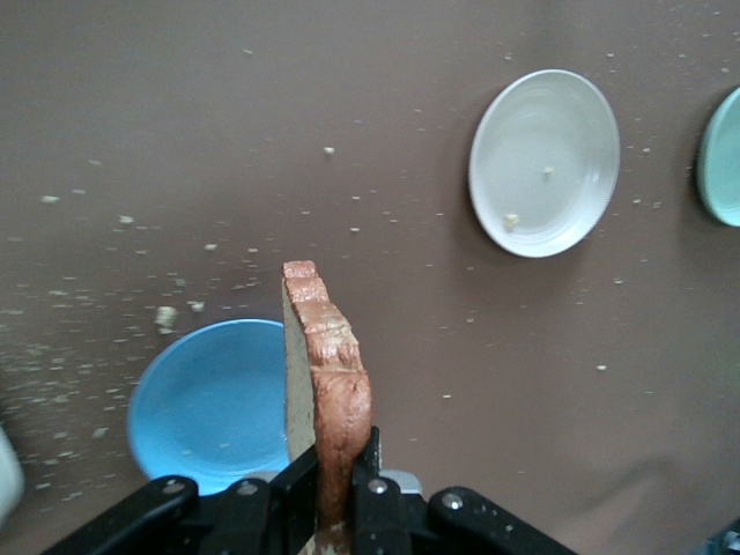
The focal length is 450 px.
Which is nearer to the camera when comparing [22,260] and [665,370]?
[22,260]

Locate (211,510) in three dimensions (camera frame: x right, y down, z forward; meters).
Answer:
(-0.038, 0.054, 0.105)

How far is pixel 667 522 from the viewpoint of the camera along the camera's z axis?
79.0 cm

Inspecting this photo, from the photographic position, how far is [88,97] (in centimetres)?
34.4

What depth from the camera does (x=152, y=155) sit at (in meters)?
0.369

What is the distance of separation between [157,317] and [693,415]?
82.3 cm

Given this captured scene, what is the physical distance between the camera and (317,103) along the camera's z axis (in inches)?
15.97

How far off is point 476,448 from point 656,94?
49.5 cm

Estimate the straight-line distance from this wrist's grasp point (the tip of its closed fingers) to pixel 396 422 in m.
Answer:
0.379

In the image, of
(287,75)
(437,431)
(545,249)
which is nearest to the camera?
(287,75)

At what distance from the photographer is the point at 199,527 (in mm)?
100

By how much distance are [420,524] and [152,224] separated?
14.03 inches

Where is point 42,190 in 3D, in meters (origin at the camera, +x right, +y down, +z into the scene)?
(-0.260, -0.072, 0.348)

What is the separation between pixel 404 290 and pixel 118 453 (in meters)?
0.321

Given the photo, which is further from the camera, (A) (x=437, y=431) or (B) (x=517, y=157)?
(A) (x=437, y=431)

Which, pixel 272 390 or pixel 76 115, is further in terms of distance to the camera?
pixel 272 390

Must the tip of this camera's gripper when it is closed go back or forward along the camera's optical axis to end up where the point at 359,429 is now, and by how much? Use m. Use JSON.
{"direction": "back", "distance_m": 0.032}

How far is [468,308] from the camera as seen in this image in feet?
1.715

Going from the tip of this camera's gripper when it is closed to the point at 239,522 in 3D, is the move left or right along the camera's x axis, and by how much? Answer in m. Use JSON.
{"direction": "left", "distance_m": 0.019}

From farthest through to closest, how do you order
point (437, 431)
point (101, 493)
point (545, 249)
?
point (437, 431) > point (545, 249) > point (101, 493)

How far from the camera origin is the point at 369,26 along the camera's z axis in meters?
0.405

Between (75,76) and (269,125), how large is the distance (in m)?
0.148

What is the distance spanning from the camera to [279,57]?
385mm

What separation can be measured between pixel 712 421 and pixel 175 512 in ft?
3.058

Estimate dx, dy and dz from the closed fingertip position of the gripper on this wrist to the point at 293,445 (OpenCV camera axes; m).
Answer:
(-0.032, 0.022, 0.067)

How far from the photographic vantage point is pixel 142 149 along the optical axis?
0.366m

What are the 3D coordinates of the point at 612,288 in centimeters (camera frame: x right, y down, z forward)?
(32.0, 0.8, 59.9)
